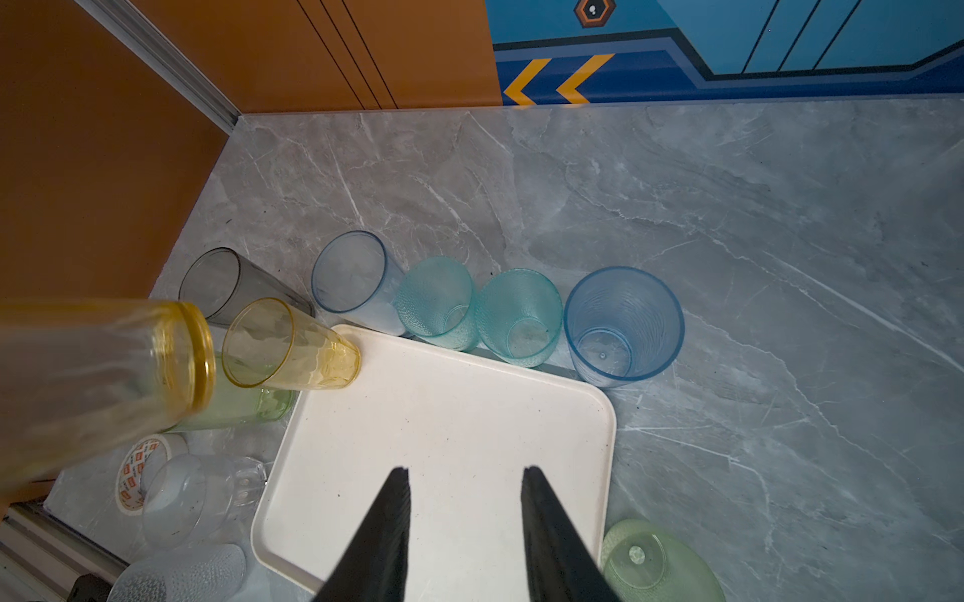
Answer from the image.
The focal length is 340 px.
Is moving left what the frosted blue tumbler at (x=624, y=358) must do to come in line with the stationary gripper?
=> Yes.
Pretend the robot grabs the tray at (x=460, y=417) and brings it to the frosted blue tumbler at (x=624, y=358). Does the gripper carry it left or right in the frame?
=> Right.
